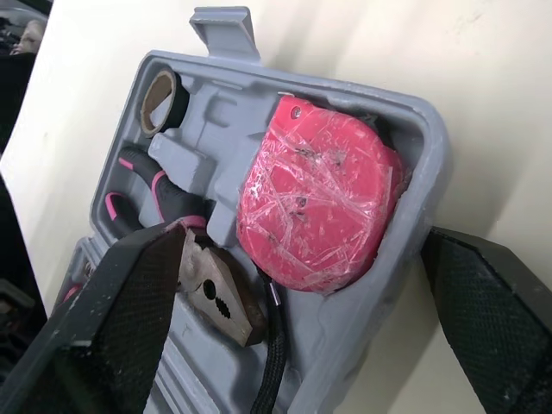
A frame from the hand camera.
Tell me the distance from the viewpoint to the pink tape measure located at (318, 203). 9.1 cm
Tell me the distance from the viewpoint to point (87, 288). 6.2 cm
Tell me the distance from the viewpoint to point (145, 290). 7.0 cm
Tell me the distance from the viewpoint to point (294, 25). 14.8 cm
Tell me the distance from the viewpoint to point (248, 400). 11.4 cm
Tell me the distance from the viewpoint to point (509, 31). 9.3 cm
